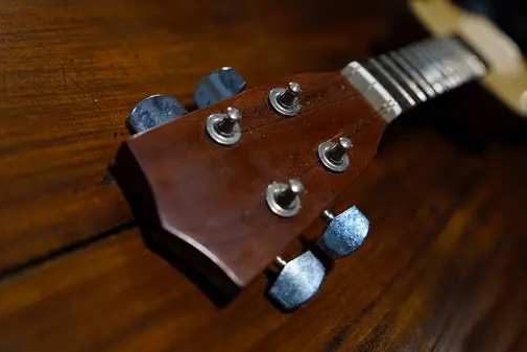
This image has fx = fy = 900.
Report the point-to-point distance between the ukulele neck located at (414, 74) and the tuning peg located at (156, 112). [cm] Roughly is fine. 18
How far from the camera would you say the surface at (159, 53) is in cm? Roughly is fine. 42
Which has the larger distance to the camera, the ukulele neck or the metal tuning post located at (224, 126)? ukulele neck
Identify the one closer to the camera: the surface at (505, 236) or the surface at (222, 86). surface at (222, 86)
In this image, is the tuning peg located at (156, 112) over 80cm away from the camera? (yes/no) no
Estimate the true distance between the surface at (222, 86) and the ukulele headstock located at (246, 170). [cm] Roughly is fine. 5
